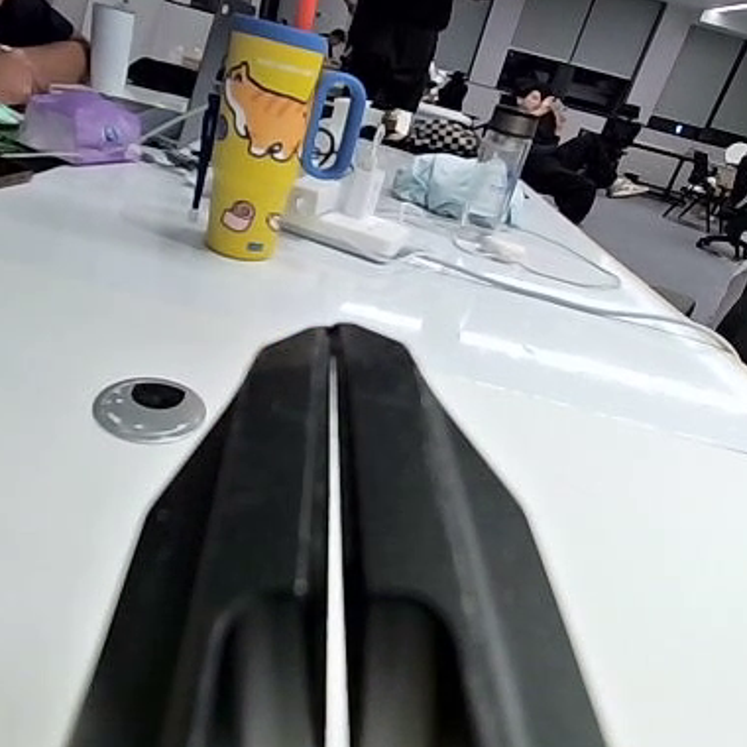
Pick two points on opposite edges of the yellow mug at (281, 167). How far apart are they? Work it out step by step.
Real size ≈ 19.8 cm
Edges: (266, 257), (304, 32)
Apparent size = sqrt((304 - 266)^2 + (257 - 32)^2) = 228 px
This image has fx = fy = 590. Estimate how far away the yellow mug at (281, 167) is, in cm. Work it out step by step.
Depth = focal length * real size / apparent size = 590 * 19.8 / 228 = 51.2 cm
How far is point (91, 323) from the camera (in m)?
0.39
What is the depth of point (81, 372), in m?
0.34
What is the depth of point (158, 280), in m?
0.47
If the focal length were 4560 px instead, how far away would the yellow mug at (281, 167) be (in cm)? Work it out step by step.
Depth = focal length * real size / apparent size = 4560 * 19.8 / 228 = 396.0 cm
